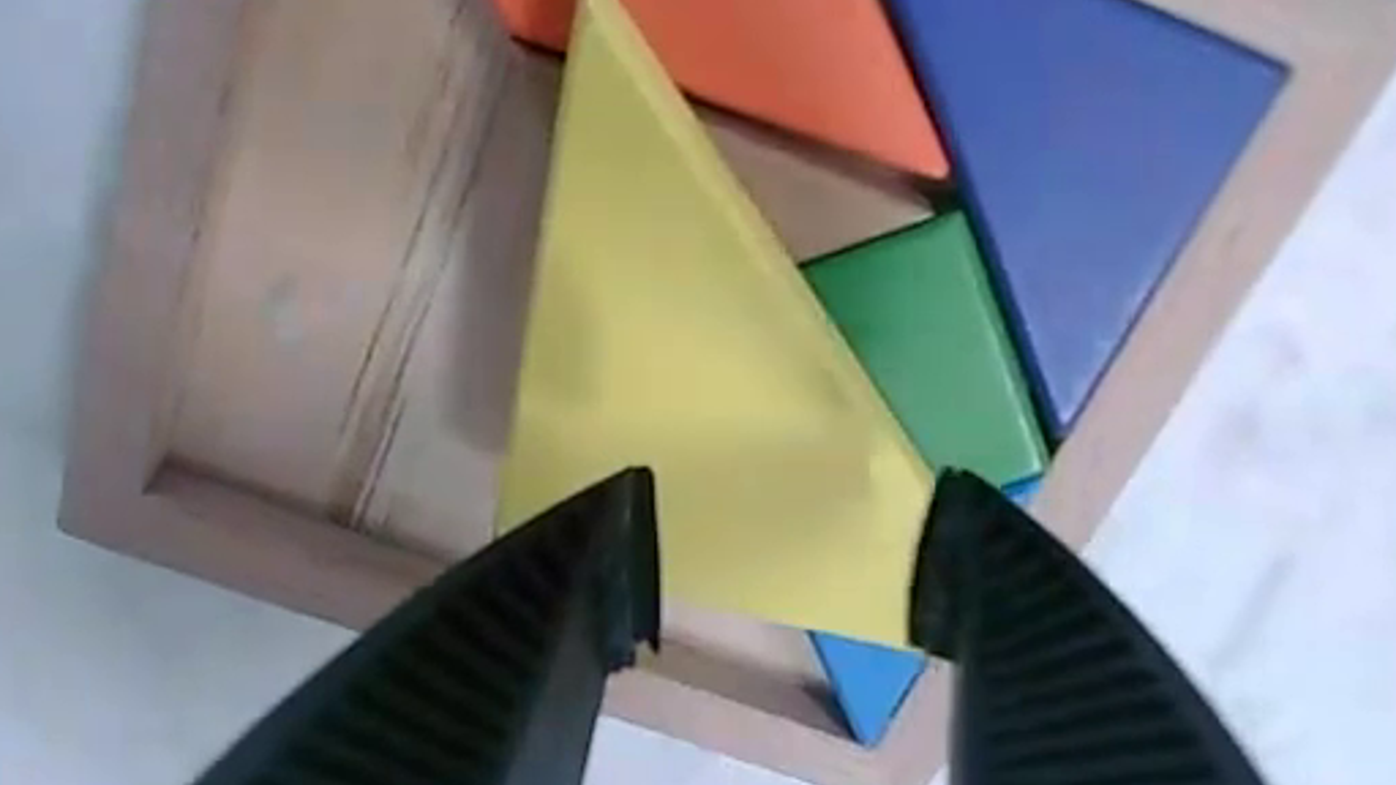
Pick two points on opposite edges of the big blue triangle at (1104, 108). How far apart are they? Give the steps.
Actual span ≈ 3.2 cm
Edges: (952, 164), (1259, 52)
Apparent span = √((1259 - 952)² + (164 - 52)²) = 327 px
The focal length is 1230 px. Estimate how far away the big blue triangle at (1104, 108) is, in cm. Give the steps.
Distance from the camera = focal length × actual span / apparent span = 1230 × 3.2 / 327 = 12.0 cm
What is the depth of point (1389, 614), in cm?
16.5
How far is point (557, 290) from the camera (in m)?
0.135
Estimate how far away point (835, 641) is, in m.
0.160
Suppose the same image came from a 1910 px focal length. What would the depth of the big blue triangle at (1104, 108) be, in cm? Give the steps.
Distance from the camera = focal length × actual span / apparent span = 1910 × 3.2 / 327 = 18.7 cm
